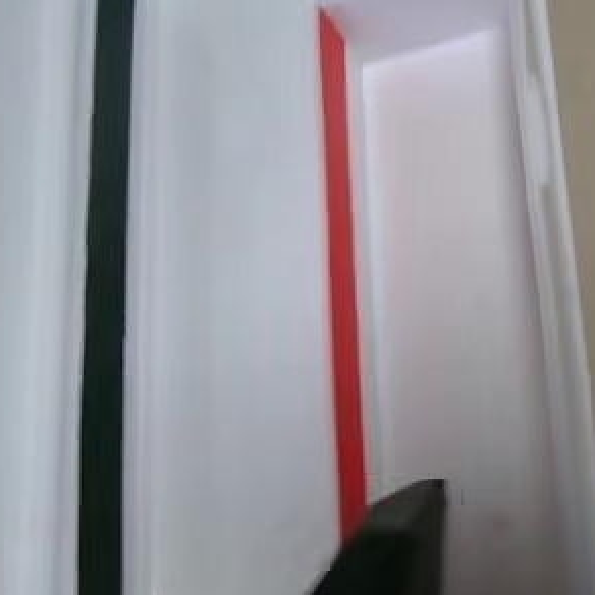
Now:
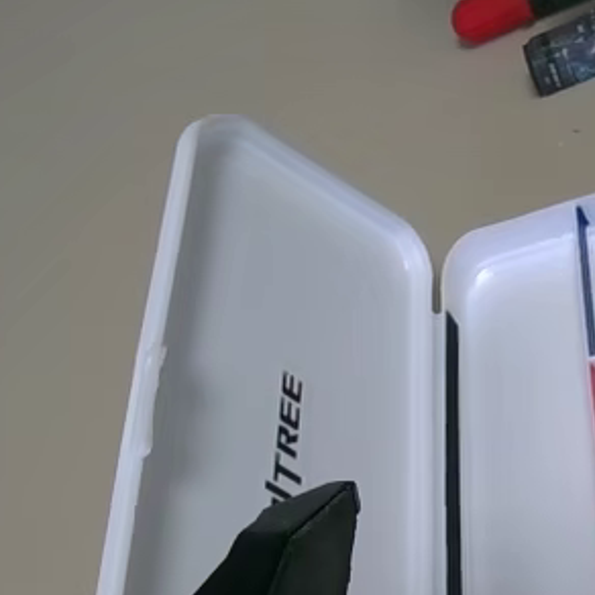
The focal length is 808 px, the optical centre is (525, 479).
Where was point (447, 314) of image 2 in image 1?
out of view
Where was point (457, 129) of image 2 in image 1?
out of view
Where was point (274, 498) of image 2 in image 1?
out of view
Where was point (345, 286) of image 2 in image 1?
out of view
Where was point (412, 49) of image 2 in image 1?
out of view
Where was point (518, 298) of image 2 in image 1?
out of view
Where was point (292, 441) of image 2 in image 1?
out of view
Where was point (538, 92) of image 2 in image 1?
out of view
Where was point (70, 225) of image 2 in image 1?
out of view
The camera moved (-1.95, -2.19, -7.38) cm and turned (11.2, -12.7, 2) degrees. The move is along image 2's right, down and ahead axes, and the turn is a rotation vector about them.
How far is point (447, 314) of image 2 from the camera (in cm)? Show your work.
In image 1: out of view, so can't triangulate
Depth ≈ 27.1 cm
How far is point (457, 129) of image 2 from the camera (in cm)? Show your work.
In image 1: out of view, so can't triangulate
Depth ≈ 32.0 cm
